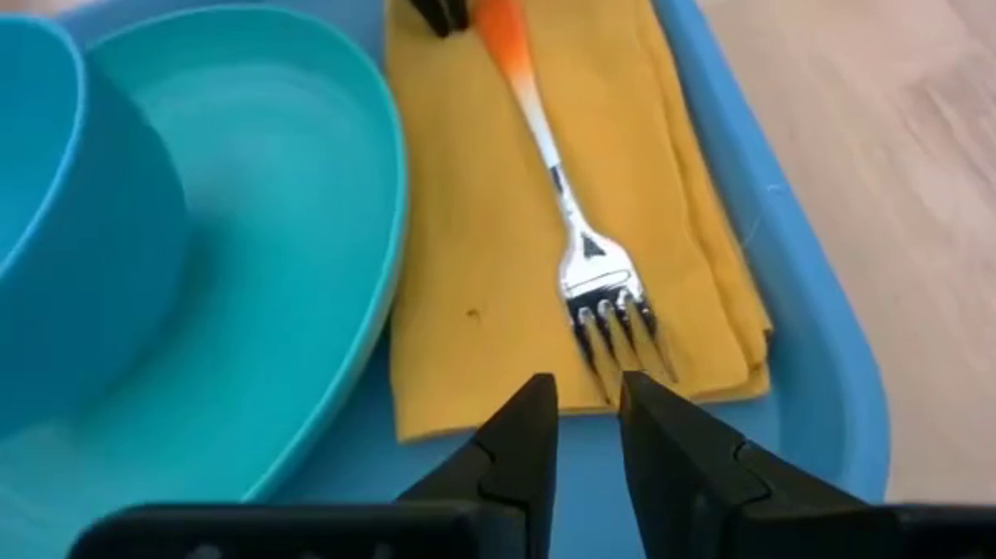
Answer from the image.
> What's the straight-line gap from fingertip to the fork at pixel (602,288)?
roughly 6.7cm
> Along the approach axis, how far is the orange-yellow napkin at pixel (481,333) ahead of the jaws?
roughly 6.7cm
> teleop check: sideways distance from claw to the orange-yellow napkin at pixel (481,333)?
left by 2.8cm
